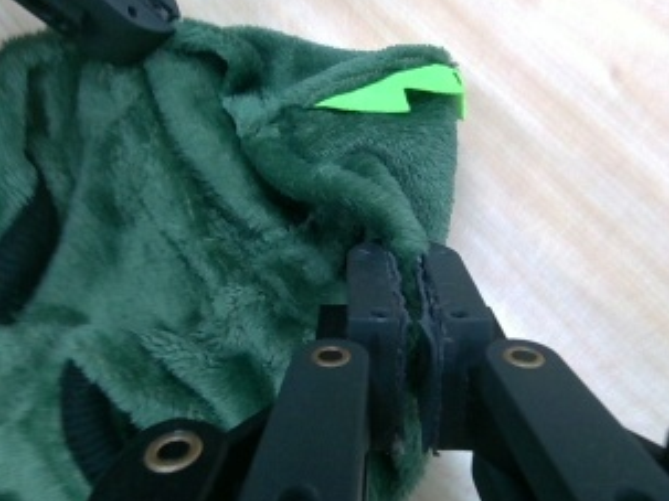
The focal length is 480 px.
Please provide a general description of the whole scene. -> A plush piece of fabric lies bunched up on a pale surface with a wood-like grain. Dark gripper jaws at the bottom of the view are pinching a fold of it, and a bright, jagged piece of material is visible near its upper edge. Part of another dark device appears at the top left.
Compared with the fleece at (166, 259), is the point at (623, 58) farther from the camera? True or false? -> true
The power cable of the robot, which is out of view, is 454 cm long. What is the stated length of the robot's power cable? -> The robot's power cable is stated to be 454 cm long.
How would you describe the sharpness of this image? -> Slightly soft and grainy.
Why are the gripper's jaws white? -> They are not white; they are black.
